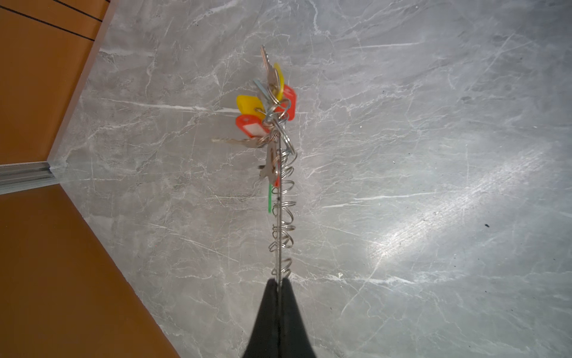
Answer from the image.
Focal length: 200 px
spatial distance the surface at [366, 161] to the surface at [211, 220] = 9.7 inches
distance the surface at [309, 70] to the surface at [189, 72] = 7.0 inches
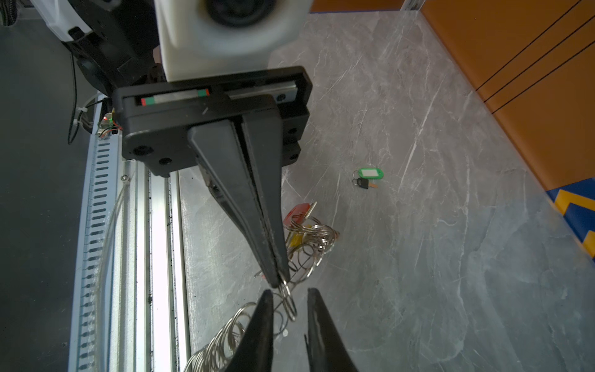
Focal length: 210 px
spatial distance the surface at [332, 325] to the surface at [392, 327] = 12.4 inches
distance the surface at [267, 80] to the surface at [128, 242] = 12.7 inches
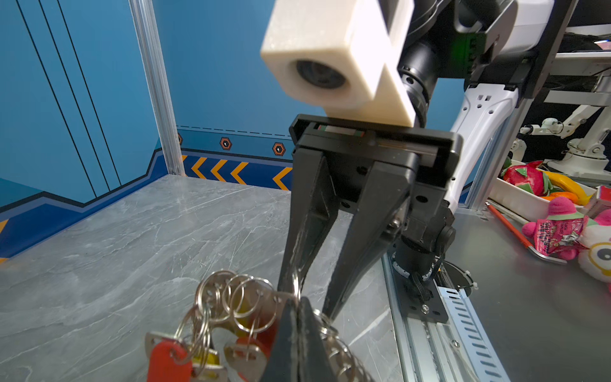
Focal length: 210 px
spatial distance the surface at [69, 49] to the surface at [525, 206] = 47.0 inches
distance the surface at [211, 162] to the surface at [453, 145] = 31.7 inches
